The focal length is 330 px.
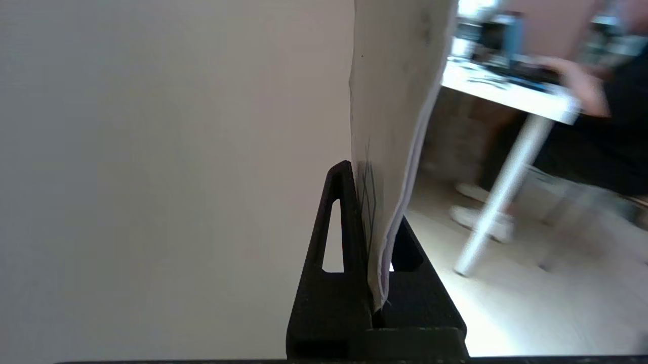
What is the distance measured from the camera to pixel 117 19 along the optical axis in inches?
8.07

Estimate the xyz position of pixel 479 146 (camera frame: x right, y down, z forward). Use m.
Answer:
(0.796, -0.192, 1.684)

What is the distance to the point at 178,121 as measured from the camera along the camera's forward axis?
258 millimetres

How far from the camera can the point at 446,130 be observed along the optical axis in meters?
1.730

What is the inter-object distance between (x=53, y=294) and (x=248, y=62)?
0.248 metres

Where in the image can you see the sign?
(395, 127)

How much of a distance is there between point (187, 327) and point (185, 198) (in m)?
0.176

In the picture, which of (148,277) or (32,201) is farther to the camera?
(148,277)

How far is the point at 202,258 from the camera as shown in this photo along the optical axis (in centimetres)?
34.2

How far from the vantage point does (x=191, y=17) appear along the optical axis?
227 mm

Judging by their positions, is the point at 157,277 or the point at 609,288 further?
the point at 609,288

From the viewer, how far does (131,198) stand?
0.876 ft

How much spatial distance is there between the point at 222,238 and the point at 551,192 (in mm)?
2129

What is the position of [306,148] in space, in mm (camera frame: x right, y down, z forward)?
(-18, -37, 348)

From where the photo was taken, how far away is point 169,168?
10.77 inches

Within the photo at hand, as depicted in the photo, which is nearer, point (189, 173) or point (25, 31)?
point (25, 31)

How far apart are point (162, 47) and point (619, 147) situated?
4.186ft

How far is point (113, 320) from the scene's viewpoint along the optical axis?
0.316 meters
